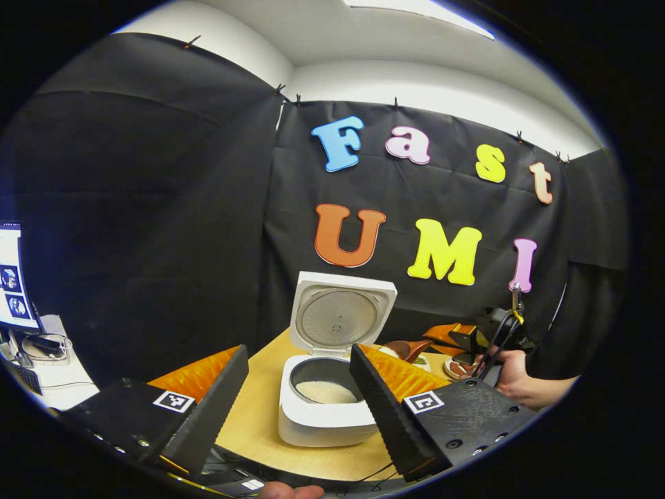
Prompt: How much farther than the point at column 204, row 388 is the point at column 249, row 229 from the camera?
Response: 33.8 in

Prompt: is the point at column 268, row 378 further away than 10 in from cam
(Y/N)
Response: Y

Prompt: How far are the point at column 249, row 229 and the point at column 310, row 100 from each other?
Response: 37.8 in

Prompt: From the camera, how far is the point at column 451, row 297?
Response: 34.8 in

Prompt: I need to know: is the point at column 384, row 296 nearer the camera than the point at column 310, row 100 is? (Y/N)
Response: Y

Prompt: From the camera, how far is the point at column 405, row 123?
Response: 36.8 in

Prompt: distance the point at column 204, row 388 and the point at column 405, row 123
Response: 50.1 in

